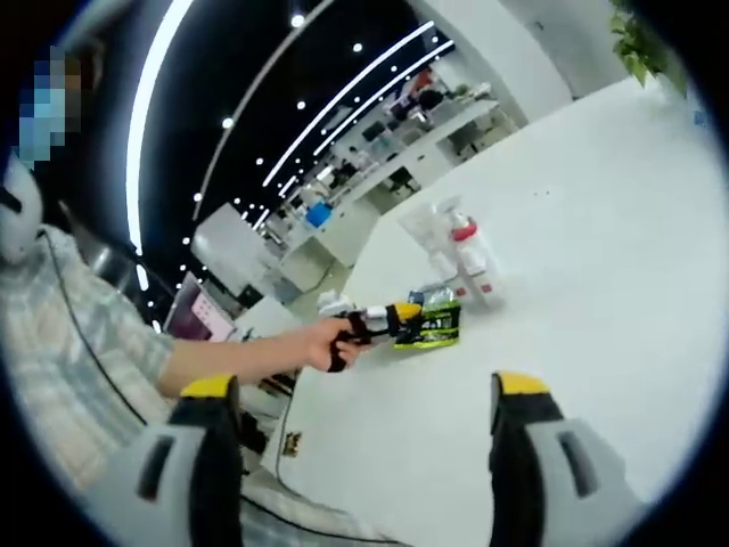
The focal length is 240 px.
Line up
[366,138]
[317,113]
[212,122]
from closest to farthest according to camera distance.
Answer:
[212,122], [317,113], [366,138]

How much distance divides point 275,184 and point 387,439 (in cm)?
571.9

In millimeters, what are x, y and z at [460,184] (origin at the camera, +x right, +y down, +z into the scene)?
(344, -313, 769)

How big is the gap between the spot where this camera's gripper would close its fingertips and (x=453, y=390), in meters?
0.214

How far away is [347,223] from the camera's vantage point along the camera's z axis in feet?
9.343

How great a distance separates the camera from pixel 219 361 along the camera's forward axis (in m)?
0.279

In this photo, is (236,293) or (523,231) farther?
(236,293)

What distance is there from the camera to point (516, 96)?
1.521 m

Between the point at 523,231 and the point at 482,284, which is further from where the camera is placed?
the point at 523,231

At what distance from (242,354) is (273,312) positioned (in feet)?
6.128

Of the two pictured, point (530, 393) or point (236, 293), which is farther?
point (236, 293)

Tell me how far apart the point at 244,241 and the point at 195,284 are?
4262 millimetres

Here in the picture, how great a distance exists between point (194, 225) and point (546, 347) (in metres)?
5.355

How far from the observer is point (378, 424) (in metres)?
0.318

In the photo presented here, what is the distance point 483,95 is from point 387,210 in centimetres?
318.5

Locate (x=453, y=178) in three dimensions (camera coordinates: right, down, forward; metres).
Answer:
(0.358, -0.373, 0.862)

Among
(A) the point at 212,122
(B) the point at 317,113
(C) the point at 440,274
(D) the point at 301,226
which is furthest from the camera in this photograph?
(B) the point at 317,113

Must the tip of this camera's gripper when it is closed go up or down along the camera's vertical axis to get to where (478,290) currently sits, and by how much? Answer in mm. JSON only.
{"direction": "up", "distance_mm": 28}

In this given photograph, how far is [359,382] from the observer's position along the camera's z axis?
0.428 m

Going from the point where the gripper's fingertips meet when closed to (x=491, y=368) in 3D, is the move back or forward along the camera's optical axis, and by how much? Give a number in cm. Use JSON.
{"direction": "forward", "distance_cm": 13.3}

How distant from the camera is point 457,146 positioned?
2.671 meters

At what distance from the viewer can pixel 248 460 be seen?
135.3cm

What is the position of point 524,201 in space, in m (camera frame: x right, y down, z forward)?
(0.361, -0.158, 0.435)

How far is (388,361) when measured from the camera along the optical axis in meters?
0.416

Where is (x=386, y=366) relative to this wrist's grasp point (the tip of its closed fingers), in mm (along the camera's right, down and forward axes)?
(29, 119, 285)

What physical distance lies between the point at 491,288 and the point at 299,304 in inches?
153.02

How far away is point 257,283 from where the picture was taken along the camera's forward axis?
4.251 metres
